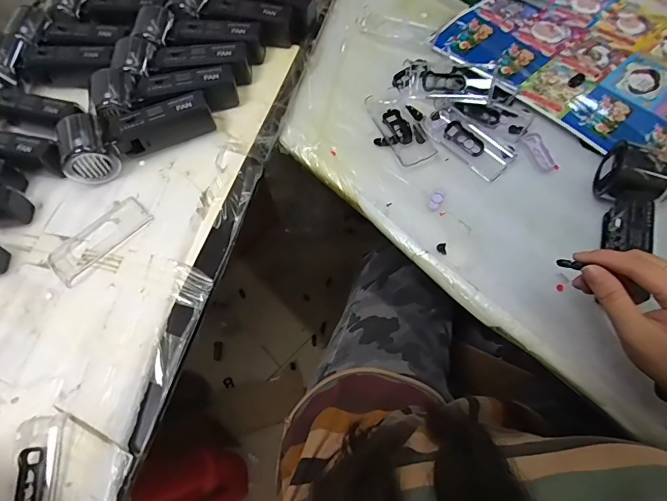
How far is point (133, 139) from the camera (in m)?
0.43
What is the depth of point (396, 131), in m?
0.47
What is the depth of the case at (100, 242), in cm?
42.7
